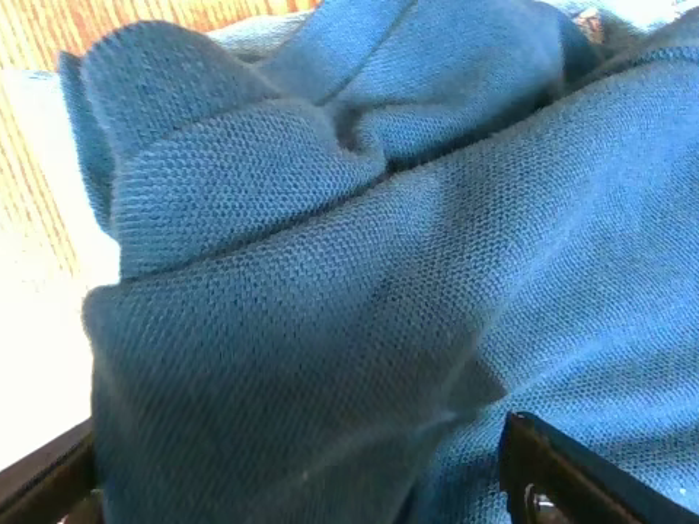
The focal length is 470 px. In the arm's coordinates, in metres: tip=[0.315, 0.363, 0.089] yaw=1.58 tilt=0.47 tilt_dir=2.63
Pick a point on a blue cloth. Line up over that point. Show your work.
Blue cloth: at (446, 220)
Going straight down, the gripper lands at: (321, 430)
Gap right in the picture ~ 0.022 m
Gap up in the picture ~ 0.043 m
Picture right, in the arm's axes = (cos(yaw), sin(yaw)) = (cos(1.58), sin(1.58)) = (-0.009, 1.000)
Picture up, in the arm's axes = (-sin(yaw), cos(yaw)) = (-1.000, -0.009)
Move = gap right * picture right + gap up * picture up = 0.022 * (-0.009, 1.000) + 0.043 * (-1.000, -0.009) = (-0.043, 0.022) m
New position = tip + move = (0.315, 0.363) + (-0.043, 0.022) = (0.272, 0.385) m
Length of the move = sqrt((-0.043)**2 + 0.022**2) = 0.048 m
Lined up before the move (within 0.02 m)? 0.048 >= 0.02, so no
